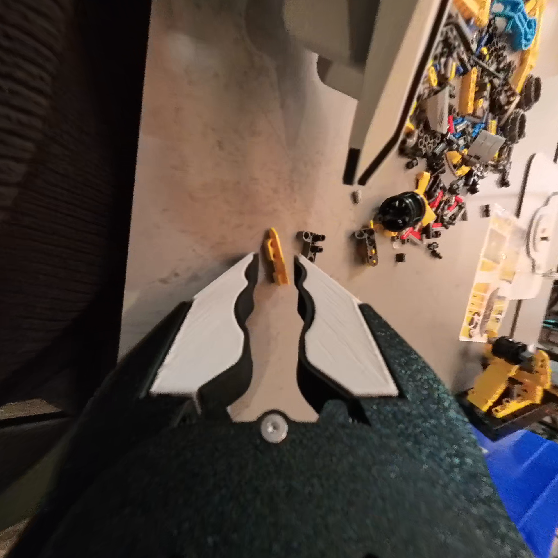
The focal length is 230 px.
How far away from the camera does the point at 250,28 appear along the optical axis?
0.135 meters

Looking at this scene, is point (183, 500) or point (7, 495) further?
point (7, 495)

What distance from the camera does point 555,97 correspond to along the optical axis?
355mm

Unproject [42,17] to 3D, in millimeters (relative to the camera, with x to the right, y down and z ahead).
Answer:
(-66, -73, 65)

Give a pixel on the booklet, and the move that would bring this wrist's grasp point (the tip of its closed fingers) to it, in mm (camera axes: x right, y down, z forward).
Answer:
[489,271], offset (300, 4, 181)

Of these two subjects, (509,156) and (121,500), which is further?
(509,156)

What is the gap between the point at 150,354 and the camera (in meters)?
0.073

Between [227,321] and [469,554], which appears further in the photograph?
[227,321]

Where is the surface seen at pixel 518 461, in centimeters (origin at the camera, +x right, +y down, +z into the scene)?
(29.6, 22.6, 28.9)

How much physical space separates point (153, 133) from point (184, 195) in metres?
0.032

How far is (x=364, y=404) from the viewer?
0.200 ft

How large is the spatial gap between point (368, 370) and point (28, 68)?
12.8cm

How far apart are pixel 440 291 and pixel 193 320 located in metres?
0.299

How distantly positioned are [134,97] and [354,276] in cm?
18.8

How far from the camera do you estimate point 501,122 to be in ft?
0.899

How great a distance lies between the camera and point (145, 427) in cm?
5.6

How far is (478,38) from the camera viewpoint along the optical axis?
0.233m

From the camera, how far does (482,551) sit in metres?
0.037
